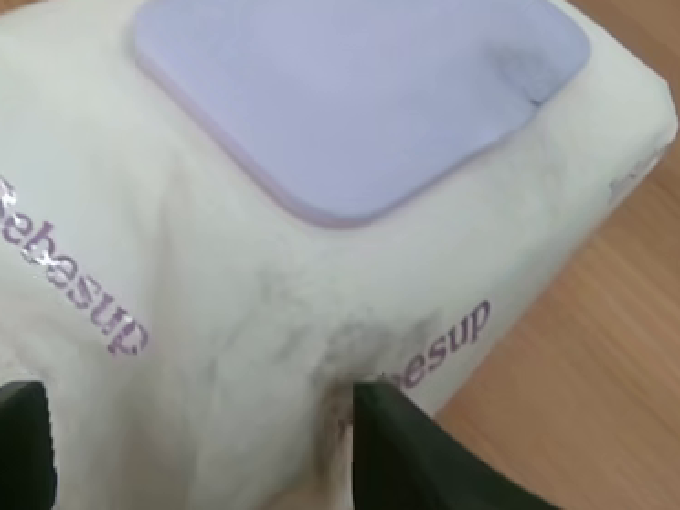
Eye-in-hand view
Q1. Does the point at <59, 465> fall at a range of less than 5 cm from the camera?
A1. No.

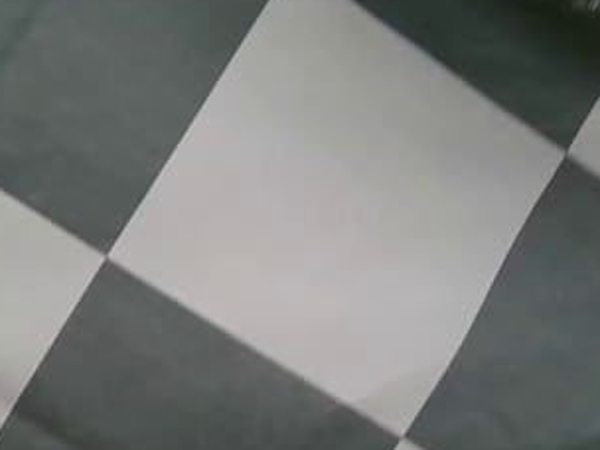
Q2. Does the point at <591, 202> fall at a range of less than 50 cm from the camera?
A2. Yes.

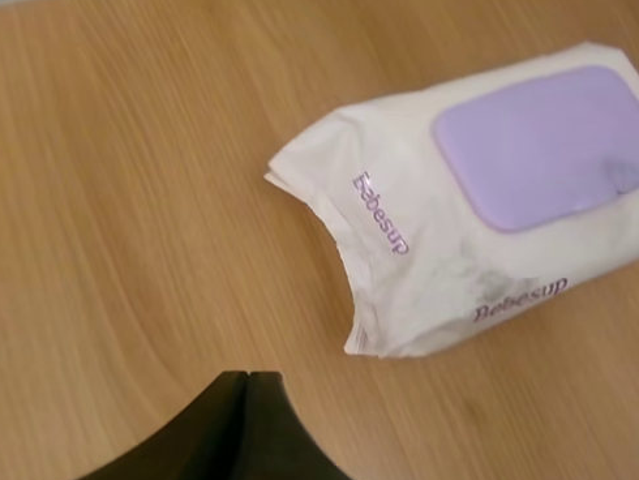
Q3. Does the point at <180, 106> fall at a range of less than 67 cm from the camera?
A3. Yes.

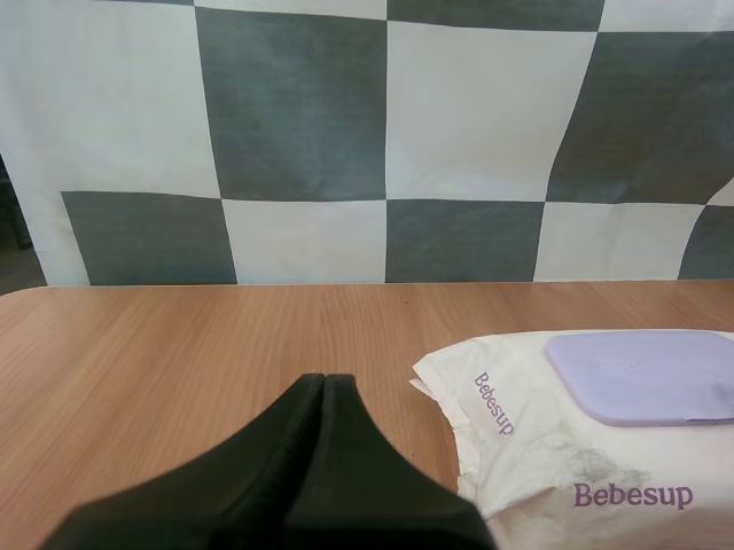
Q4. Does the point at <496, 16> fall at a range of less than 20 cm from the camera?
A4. No.

